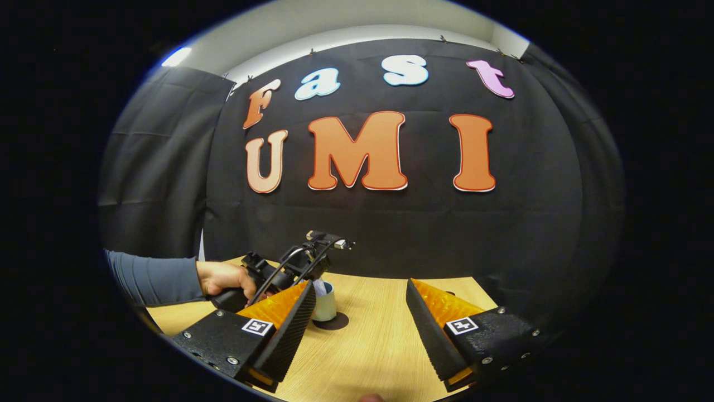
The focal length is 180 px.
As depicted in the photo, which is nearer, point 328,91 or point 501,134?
point 501,134

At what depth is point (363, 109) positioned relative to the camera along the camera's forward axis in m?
0.535

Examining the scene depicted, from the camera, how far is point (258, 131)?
70.0 centimetres

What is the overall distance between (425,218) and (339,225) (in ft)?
0.954

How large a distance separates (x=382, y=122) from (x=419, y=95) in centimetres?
18.0

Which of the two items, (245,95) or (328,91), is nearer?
(328,91)

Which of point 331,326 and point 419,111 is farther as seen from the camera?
point 419,111

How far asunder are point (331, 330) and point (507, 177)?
26.86 inches

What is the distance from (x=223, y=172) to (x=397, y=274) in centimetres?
101.0

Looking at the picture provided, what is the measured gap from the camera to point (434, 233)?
0.519 m

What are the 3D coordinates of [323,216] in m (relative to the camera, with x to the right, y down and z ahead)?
(-0.128, 0.042, 0.632)

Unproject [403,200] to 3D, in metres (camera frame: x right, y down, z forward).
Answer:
(0.137, -0.019, 0.534)

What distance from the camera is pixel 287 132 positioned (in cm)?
64.2

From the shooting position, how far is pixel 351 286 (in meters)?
0.536

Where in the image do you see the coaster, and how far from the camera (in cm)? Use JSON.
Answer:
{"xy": [334, 321], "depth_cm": 33.6}

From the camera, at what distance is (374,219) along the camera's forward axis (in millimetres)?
574

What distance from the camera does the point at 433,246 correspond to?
0.526 metres

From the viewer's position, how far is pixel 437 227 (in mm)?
513
